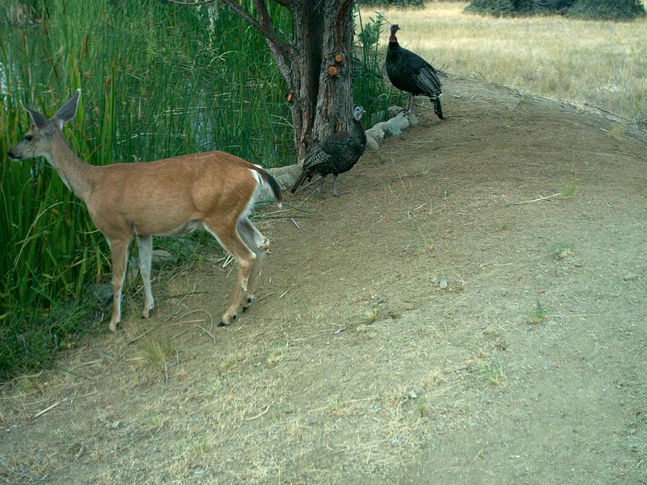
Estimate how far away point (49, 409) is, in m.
4.449
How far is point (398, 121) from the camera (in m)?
8.352
